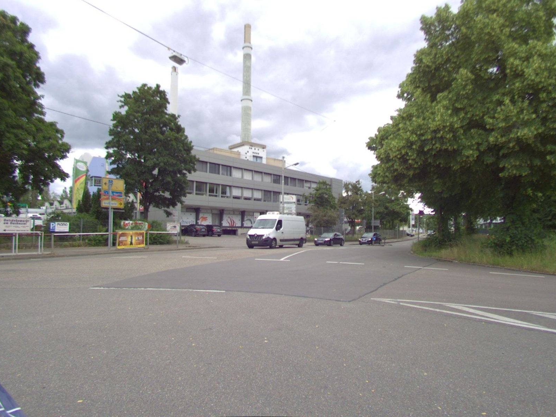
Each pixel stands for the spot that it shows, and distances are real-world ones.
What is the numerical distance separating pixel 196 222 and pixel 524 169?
150 ft

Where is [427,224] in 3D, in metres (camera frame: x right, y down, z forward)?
(11.58, 1.20, 27.64)

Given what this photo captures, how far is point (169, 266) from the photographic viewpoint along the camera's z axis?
37.8 ft

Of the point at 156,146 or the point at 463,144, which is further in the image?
the point at 156,146

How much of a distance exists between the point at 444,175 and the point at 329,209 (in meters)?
31.0

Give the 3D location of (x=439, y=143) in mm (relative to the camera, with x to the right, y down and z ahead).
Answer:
(7048, -2768, 15537)

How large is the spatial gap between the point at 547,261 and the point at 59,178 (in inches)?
933

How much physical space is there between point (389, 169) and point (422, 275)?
347 inches

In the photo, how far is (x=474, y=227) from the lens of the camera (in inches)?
2091

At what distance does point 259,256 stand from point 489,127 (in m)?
11.2

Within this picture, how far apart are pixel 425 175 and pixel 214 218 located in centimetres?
4210

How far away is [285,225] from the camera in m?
24.9

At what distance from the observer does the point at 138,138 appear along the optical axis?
78.2ft

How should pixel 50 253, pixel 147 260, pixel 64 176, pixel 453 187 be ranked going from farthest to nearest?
pixel 453 187 > pixel 64 176 > pixel 50 253 > pixel 147 260

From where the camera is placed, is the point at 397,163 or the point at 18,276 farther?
the point at 397,163

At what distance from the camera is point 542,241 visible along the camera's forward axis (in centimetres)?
1593

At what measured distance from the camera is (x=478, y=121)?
16.1 metres

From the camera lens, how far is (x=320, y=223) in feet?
157

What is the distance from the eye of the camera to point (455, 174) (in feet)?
62.1

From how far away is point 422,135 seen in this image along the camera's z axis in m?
16.5

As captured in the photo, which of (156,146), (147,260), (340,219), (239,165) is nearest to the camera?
(147,260)

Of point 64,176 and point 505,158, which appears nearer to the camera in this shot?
point 505,158

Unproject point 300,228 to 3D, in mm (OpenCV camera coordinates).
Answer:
(1745, 1489, 27152)
